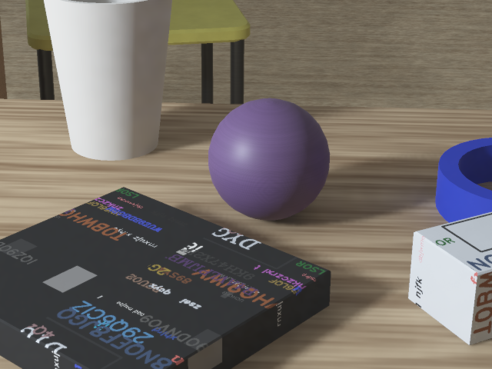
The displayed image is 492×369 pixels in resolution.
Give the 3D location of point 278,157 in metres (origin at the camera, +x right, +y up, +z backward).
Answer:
(0.017, 0.014, -0.566)

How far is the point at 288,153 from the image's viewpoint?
0.57m

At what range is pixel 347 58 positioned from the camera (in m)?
3.46

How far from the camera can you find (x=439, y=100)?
10.226 ft

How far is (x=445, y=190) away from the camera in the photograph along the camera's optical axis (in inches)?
23.81

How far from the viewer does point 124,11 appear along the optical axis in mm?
631

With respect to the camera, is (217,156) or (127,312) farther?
(217,156)

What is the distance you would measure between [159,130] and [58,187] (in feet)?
0.35

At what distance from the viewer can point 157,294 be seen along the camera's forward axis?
492 mm

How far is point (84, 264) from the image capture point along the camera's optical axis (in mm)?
516

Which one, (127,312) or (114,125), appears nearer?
(127,312)

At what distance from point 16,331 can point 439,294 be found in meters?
0.19

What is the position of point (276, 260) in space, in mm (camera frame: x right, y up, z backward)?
(14, -36, -522)

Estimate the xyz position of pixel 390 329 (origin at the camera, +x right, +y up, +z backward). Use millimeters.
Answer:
(67, -67, -505)

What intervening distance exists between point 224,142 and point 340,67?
283.6 cm

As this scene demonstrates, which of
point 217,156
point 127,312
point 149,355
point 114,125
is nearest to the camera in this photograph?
point 149,355

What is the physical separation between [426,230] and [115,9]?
231 millimetres

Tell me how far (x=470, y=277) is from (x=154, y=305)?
0.14 meters

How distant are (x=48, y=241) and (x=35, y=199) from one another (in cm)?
9.6

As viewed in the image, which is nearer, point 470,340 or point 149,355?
point 149,355

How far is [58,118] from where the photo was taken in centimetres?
74.5

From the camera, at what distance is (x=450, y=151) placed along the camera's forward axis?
636mm

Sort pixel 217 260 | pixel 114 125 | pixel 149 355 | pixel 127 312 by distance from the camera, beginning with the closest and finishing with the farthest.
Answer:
pixel 149 355 < pixel 127 312 < pixel 217 260 < pixel 114 125
